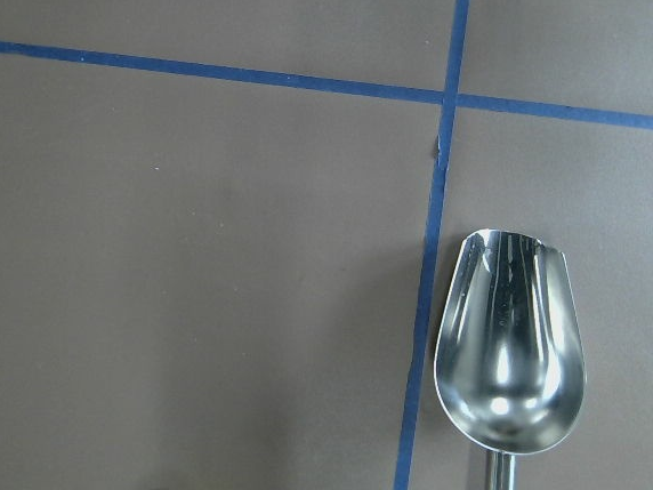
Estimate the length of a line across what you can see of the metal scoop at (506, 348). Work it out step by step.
Actual size ~ 14.9 cm
Opposite edges: (494, 230), (518, 453)
Size in the image = sqrt((518 - 494)**2 + (453 - 230)**2) = 224 px
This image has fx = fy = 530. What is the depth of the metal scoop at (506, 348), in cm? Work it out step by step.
Depth = focal length * actual size / size in the image = 530 * 14.9 / 224 = 35.3 cm
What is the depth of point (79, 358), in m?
0.400
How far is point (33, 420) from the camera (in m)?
0.399
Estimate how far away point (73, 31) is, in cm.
41.9
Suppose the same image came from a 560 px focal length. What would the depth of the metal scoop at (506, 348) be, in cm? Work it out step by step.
Depth = focal length * actual size / size in the image = 560 * 14.9 / 224 = 37.2 cm
